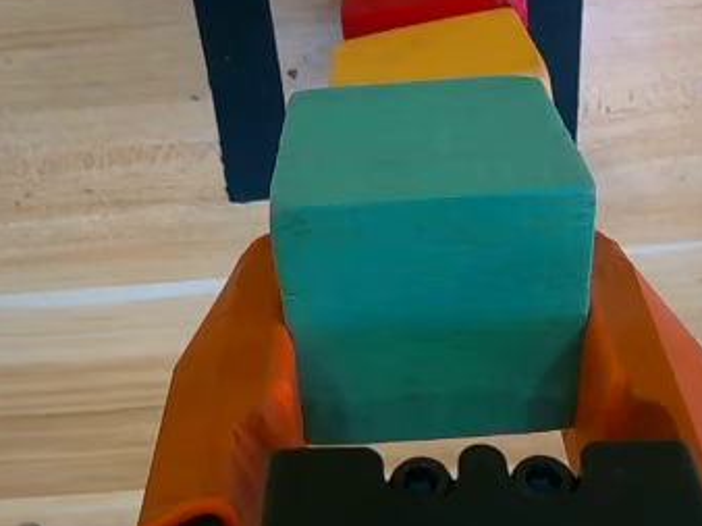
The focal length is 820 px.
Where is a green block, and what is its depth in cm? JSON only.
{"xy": [430, 200], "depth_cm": 9.8}
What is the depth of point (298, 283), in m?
0.105
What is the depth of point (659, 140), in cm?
23.6
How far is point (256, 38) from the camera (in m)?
0.220
